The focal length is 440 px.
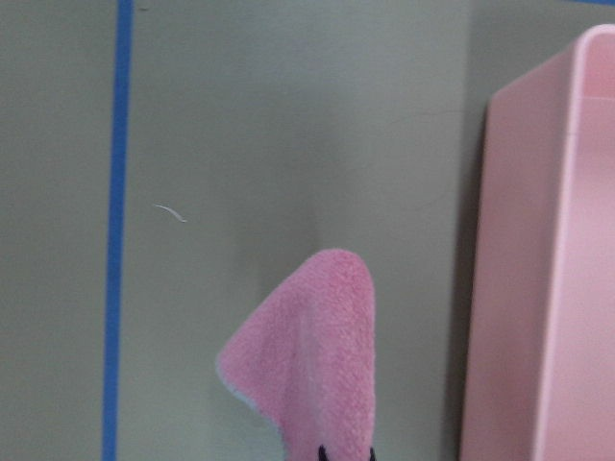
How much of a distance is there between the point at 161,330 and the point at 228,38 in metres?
0.201

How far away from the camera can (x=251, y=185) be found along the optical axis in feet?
0.988

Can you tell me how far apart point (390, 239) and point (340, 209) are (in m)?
0.042

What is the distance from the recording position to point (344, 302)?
0.184m

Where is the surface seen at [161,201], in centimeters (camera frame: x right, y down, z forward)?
(-9.8, -1.9, 29.6)

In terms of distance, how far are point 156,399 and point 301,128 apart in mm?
212

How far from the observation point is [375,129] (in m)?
0.306

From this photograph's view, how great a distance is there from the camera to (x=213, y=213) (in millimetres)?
300

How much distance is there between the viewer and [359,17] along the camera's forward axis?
11.75 inches

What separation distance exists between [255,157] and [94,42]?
12.4 cm

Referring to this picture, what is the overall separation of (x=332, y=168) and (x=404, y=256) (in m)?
0.081

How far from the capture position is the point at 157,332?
0.997ft

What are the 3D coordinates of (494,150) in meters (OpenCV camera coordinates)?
(0.126, -0.053, 0.301)

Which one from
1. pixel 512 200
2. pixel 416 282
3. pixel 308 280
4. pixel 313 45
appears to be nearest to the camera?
pixel 308 280

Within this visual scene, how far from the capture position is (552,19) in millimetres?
312

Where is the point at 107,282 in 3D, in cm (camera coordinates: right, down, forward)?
(-13.5, 3.6, 29.7)

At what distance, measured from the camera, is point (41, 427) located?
30.1cm

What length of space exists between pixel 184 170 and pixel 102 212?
0.060 metres

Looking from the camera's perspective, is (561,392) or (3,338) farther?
(561,392)

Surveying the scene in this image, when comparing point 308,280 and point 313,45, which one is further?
point 313,45

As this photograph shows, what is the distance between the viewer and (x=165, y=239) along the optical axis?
298 mm

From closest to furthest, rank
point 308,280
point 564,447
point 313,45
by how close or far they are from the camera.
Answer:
point 308,280 < point 313,45 < point 564,447

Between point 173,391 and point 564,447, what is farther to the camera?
point 564,447
